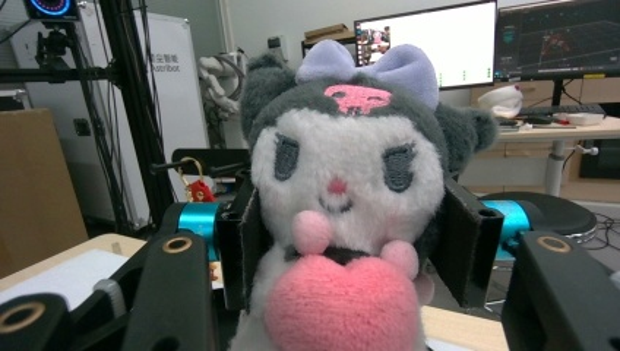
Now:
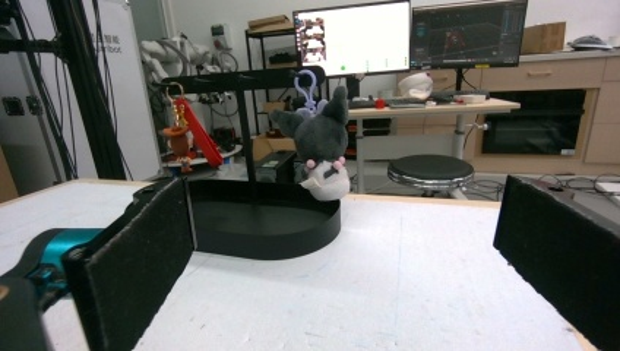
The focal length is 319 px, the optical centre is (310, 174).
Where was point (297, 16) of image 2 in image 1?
[359, 26]
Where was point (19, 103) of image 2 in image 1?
[87, 124]
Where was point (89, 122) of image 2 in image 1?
[140, 148]
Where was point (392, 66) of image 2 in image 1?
[471, 79]
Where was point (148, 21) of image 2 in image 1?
[208, 36]
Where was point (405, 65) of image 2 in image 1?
[488, 77]
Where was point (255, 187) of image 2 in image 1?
hidden
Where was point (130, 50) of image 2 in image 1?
[188, 68]
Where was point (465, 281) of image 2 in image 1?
out of view
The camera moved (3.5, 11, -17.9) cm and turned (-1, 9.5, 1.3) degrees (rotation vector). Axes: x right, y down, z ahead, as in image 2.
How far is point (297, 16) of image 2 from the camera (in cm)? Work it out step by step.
Match in image 1: (359, 26)
Lens distortion: small
With the camera's turn undone = (359, 26) rotated by (1, -9.5, -1.3) degrees = (302, 20)
Parallax in x = 302 − 297 = 5 px, too small to triangulate
Estimated depth ≈ 167.8 cm
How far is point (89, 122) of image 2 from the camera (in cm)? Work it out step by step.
Match in image 1: (140, 148)
Lens distortion: small
With the camera's turn undone = (140, 148) rotated by (1, -9.5, -1.3) degrees = (64, 144)
Parallax in x = 64 − 89 = -25 px
Pixels from centre = 64 − 310 = -246 px
Depth = (focal length × move right − pixels from centre × move ahead) ÷ parallax = (319 × 3.5 − (-246) × (-17.9)) ÷ (-25) = (1116.5 − 4403.4) ÷ (-25) = -3286.9 ÷ (-25) = 131.5 cm
